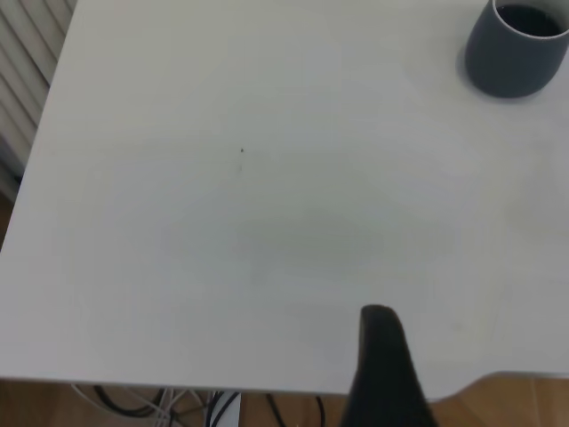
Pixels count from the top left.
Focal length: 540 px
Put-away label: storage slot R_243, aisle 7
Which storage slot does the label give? Slot R_243
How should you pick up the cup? Grip it gently by its sides and keep it upright in case there is something in it.
What depth does the camera see the cup @ (515, 55) at? Reply in plain English. 52.8 cm or so.
Less than 90 cm from the camera: is that where the spot at pixel (230, 366) is? Return a boolean. True
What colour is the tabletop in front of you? The tabletop is white.
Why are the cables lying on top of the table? The cables aren't on top of the table; they are down below its edge.
